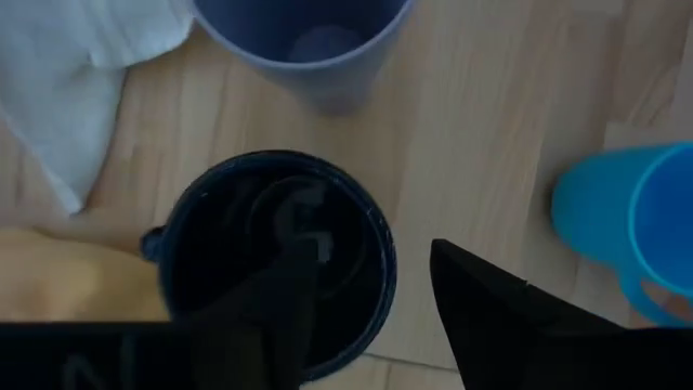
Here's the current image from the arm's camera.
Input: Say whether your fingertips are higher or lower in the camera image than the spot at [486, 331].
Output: higher
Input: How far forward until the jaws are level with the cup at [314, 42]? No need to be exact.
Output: 16 cm
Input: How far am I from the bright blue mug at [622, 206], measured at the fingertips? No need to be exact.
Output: 17 cm
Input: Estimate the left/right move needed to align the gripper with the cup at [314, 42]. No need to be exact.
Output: 3 cm to the left
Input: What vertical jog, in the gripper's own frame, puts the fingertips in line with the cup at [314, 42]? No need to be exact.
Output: 7 cm up
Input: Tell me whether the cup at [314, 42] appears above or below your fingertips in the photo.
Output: above
